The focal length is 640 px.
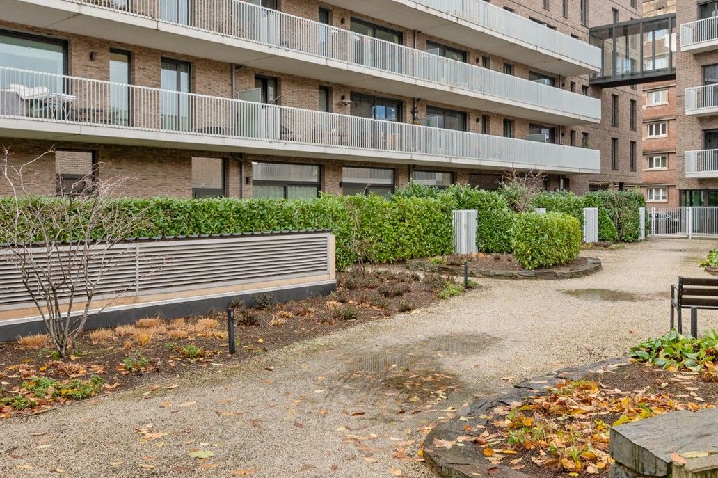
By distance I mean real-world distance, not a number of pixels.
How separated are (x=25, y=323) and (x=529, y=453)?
7.86 meters

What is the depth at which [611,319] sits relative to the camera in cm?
1044

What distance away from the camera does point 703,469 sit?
2.77 m

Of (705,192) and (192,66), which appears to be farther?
(705,192)

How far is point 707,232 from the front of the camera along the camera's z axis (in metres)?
31.2

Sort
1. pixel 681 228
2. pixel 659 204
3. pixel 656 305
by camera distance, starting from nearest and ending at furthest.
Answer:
pixel 656 305 → pixel 681 228 → pixel 659 204

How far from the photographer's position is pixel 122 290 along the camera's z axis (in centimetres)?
1037

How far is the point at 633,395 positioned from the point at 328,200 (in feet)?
36.9

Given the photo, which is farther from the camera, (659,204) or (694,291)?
(659,204)

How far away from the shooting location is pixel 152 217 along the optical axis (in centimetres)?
1113

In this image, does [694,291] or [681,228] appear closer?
[694,291]

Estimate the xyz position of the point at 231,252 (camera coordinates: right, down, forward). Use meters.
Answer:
(-2.30, 0.24, 11.79)

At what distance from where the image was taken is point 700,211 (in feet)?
102

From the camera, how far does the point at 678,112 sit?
33.0 m

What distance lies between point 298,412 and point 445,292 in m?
7.47

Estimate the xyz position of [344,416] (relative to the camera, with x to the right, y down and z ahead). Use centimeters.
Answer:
(-13, 164, 593)

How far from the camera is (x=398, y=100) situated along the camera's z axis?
26492 millimetres

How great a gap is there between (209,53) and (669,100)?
40.1 m

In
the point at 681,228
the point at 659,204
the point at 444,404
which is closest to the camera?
the point at 444,404

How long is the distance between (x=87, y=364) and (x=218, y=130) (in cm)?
1255

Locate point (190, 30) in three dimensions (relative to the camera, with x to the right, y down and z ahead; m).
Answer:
(-4.72, -5.87, 18.37)

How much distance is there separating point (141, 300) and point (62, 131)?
7.54 meters

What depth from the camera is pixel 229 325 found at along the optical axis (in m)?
8.76
